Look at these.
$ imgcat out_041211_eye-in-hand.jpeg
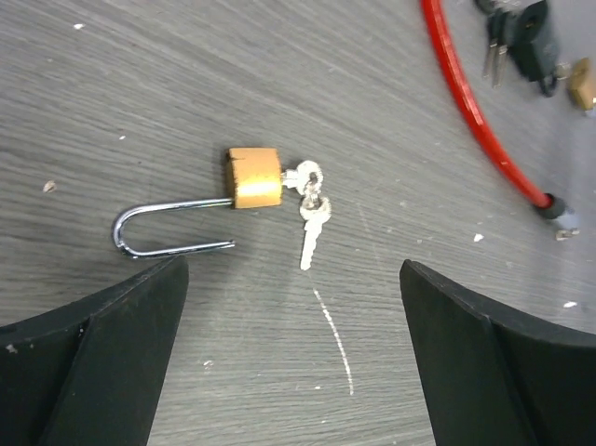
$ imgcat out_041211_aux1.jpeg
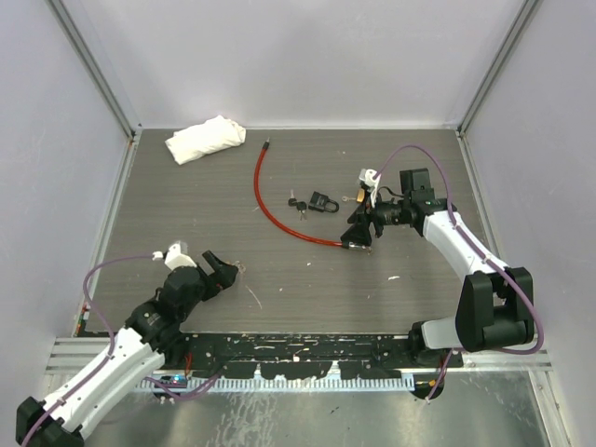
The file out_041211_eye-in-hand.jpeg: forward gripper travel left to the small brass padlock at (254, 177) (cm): 4.8
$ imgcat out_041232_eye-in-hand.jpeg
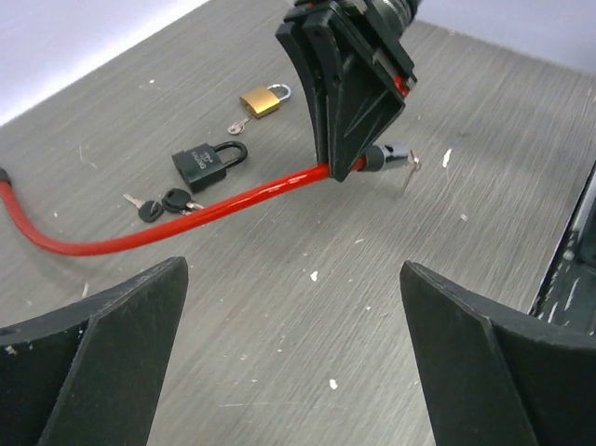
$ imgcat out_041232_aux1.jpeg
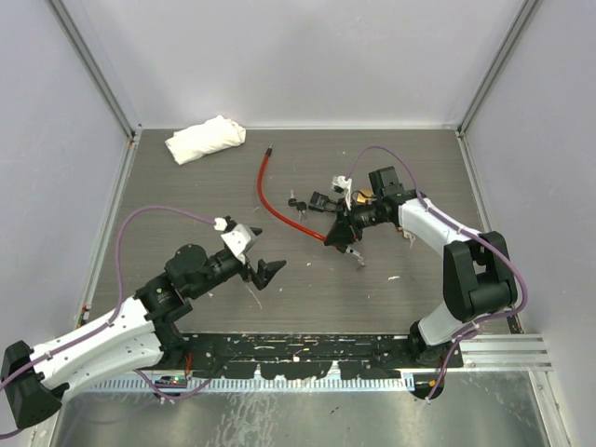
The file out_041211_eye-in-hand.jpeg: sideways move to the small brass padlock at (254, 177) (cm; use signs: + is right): -1.9
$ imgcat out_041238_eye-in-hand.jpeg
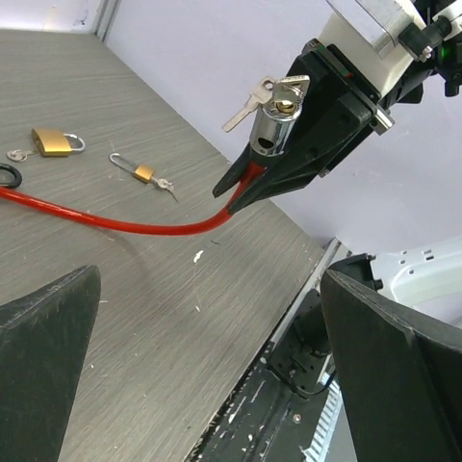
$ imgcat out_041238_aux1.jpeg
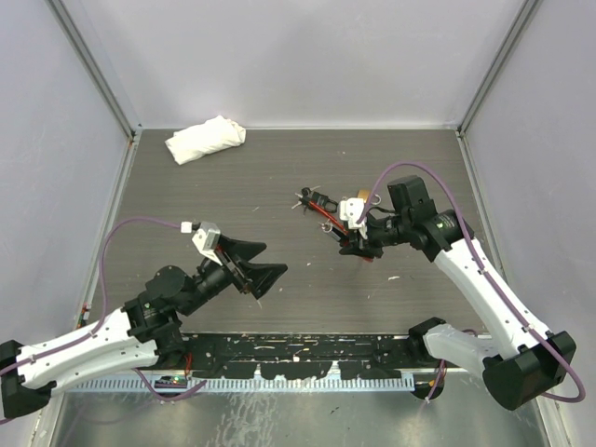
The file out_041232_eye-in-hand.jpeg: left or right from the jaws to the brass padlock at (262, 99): left
